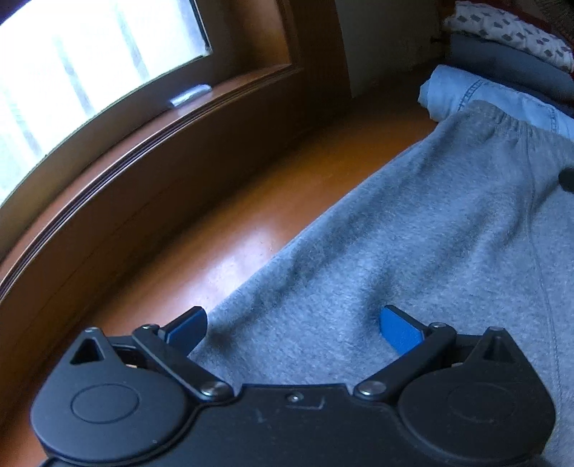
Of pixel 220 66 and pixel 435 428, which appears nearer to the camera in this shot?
pixel 435 428

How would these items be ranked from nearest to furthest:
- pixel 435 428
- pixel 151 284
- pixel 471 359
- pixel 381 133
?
pixel 435 428, pixel 471 359, pixel 151 284, pixel 381 133

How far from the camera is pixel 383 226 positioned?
17.6 cm

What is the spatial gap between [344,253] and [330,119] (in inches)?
9.66

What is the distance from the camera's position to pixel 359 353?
0.129 meters

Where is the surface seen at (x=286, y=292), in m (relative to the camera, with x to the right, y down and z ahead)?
(-0.004, 0.026, 0.156)

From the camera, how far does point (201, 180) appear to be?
0.271 m

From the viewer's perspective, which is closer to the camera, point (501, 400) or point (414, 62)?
point (501, 400)

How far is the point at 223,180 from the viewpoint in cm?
28.6

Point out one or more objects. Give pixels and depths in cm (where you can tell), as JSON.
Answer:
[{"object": "orange wooden table", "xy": [215, 234]}, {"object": "elastic waistband", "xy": [502, 119], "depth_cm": 21.7}, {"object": "wooden window sill", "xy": [144, 151]}]

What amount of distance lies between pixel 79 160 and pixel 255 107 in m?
0.224

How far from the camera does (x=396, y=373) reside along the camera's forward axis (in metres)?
0.065

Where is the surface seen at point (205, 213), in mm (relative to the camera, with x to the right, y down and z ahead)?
(-87, -33, 254)

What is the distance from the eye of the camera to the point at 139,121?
0.267m

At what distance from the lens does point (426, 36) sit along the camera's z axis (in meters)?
0.433

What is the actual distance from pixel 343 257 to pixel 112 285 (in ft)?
0.723

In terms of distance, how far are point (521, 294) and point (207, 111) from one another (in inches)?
12.28

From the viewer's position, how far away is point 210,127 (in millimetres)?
249
